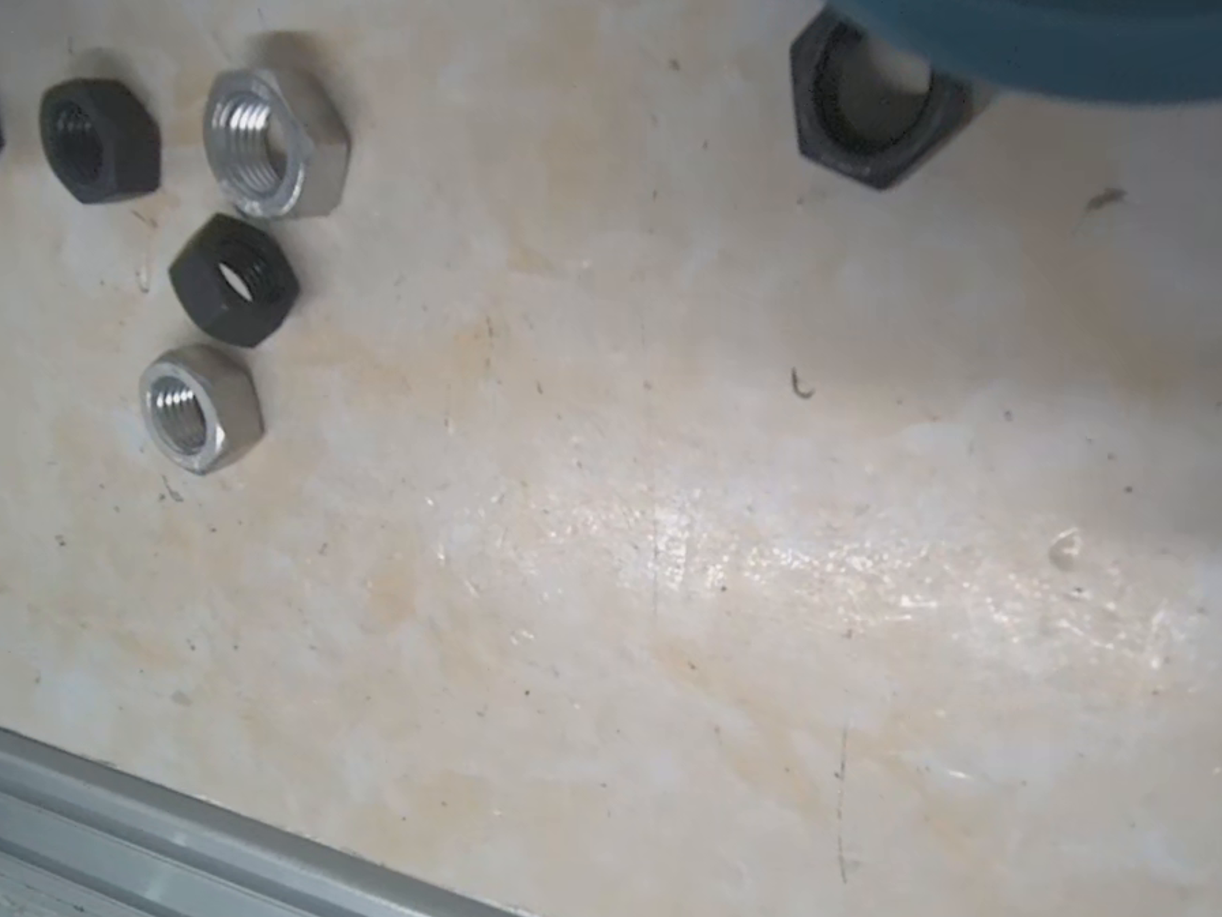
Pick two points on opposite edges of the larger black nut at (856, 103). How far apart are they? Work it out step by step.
Actual span ≈ 2.4 cm
Edge pixels: (789, 67), (939, 148)
Span in pixels = sqrt((939 - 789)^2 + (148 - 67)^2) = 170 px
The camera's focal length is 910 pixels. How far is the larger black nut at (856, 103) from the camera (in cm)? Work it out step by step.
Depth = focal length * actual span / span in pixels = 910 * 2.4 / 170 = 12.8 cm
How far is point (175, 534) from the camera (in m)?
0.24
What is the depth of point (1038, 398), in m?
0.14
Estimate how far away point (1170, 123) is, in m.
0.12
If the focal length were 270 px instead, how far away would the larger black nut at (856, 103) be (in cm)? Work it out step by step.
Depth = focal length * actual span / span in pixels = 270 * 2.4 / 170 = 3.8 cm
